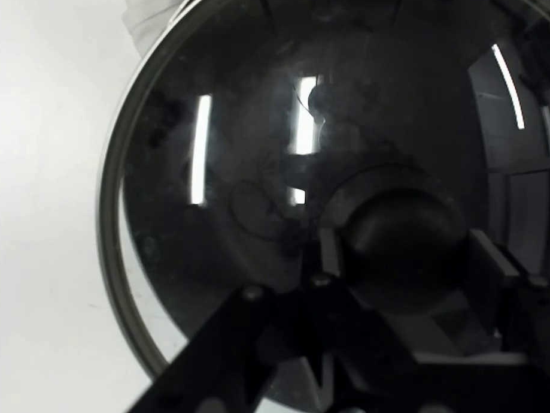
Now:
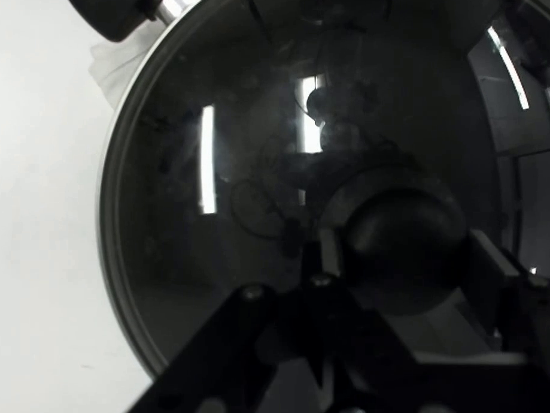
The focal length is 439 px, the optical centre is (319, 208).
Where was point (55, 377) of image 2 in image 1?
[63, 313]
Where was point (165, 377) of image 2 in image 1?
on the gripper
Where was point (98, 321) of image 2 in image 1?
hidden
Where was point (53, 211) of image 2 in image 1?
[76, 153]
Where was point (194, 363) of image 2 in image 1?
on the gripper
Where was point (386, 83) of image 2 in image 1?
moved
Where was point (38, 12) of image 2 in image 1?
out of view
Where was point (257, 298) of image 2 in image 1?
on the gripper
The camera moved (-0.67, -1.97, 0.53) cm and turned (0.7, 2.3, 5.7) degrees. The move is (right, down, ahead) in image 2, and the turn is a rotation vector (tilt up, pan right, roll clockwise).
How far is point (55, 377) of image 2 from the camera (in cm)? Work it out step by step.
Match in image 1: (63, 313)
Lens distortion: small
With the camera's turn undone = (63, 313) rotated by (-0.7, -2.3, -5.7) degrees = (50, 348)
Parallax in y = 348 - 377 = -29 px
Pixels from centre = 348 - 208 = 140 px
Depth = (focal length * move down - pixels from centre * move ahead) / parallax = (439 * (-1.97) - 140 * 0.53) / (-29) = (-864.83 - 74.2) / (-29) = -939.03 / (-29) = 32.4 cm
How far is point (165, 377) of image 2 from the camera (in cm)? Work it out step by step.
Match in image 1: it moves with the camera, so can't triangulate
Estimated depth ~ 8.8 cm
